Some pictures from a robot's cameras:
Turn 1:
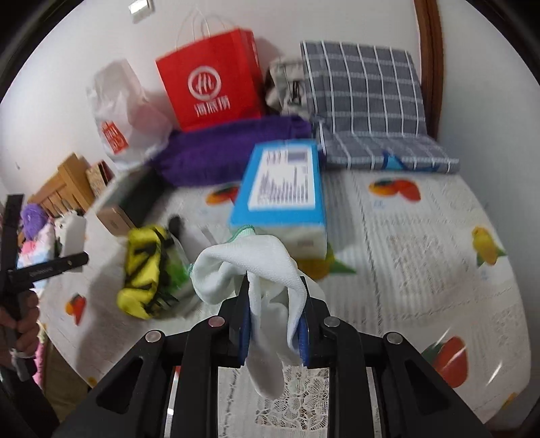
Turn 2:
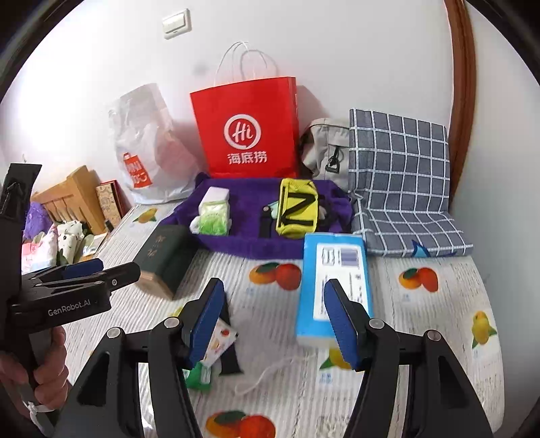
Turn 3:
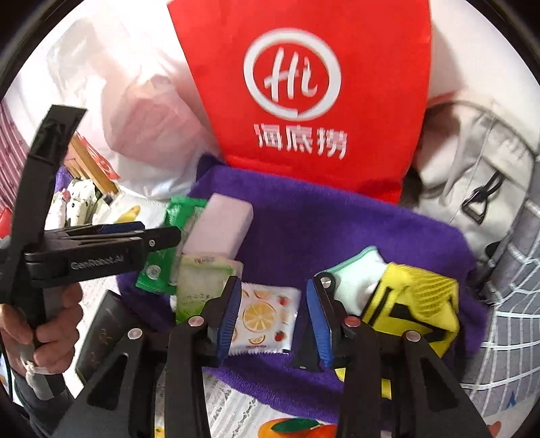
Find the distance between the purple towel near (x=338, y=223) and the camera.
0.218 m.
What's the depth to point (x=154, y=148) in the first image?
0.465 m.
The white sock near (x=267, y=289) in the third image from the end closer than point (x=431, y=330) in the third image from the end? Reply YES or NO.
YES.
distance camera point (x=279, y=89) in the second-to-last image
0.352 m.
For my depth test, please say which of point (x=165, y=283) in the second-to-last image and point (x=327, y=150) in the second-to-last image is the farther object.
Point (x=327, y=150) in the second-to-last image.
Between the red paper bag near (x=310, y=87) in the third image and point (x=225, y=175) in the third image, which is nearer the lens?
The red paper bag near (x=310, y=87) in the third image.
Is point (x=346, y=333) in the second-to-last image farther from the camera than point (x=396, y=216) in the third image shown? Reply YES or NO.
NO.
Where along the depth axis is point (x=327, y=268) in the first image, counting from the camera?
0.201 m.
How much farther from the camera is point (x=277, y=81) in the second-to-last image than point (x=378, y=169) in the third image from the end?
0.055 m.
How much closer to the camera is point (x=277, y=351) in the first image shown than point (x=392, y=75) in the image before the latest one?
0.259 m.
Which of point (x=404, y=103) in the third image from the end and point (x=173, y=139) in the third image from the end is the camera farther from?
Point (x=173, y=139) in the third image from the end.
